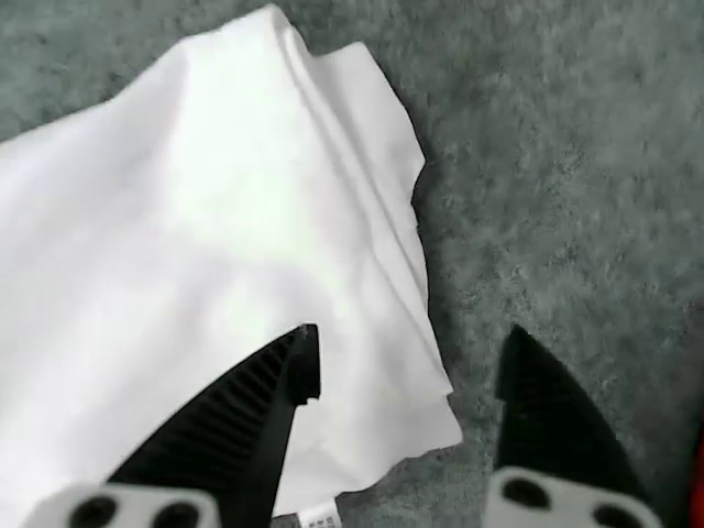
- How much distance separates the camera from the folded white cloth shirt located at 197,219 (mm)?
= 184
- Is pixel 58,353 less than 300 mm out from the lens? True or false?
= true
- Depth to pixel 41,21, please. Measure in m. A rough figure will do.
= 0.17
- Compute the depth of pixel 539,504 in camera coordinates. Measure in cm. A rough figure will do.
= 7
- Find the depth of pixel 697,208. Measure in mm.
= 203
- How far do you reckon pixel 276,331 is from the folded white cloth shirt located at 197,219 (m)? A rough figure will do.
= 0.05
